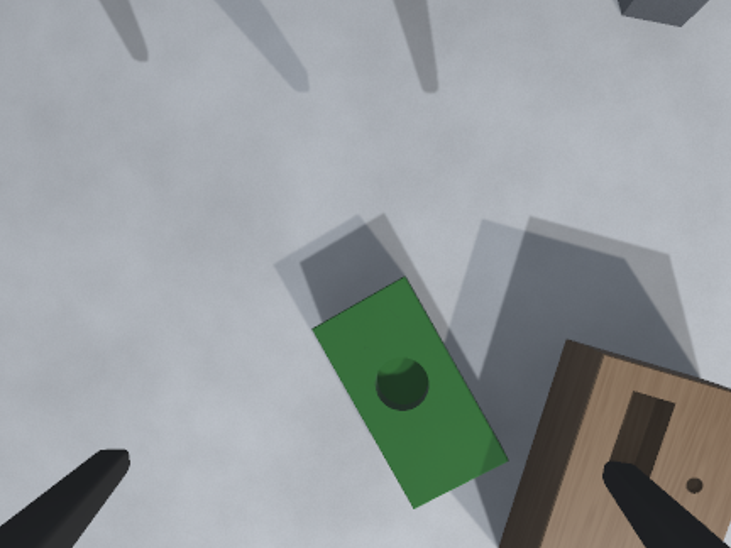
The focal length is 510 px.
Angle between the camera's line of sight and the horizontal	84 deg
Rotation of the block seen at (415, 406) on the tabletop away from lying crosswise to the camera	60 deg
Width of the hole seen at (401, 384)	0.8 in
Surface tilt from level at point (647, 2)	90 deg
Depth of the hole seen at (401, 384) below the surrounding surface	0.4 in
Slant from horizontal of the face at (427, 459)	0 deg
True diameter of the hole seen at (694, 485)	0.2 in
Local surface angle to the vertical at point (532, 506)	0 deg
